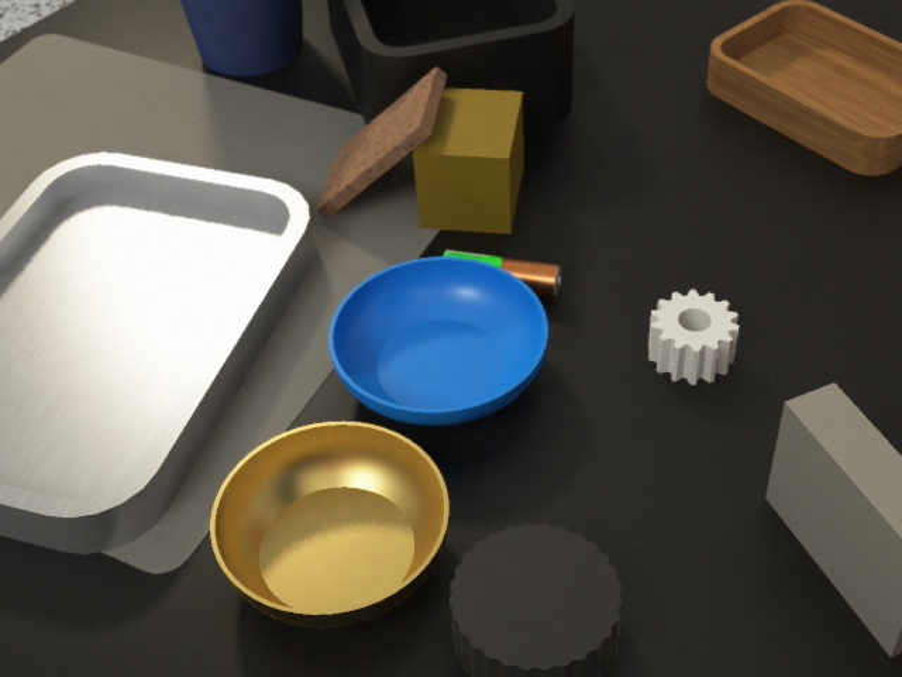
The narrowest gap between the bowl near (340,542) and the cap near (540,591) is 8 millimeters.
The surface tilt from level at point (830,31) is 90 deg.
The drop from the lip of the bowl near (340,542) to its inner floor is 22 millimeters.
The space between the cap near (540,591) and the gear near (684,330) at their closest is 100 millimeters.
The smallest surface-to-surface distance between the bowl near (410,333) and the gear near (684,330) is 41 millimeters.
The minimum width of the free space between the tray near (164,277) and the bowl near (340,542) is 27 millimeters.
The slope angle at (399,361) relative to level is 0 deg.
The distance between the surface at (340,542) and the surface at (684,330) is 158 millimeters.
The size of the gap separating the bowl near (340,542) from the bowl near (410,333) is 11 millimeters.
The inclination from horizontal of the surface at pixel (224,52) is 83 deg.
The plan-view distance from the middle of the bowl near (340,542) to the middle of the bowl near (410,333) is 95 millimeters.
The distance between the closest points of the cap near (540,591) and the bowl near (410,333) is 55 millimeters.
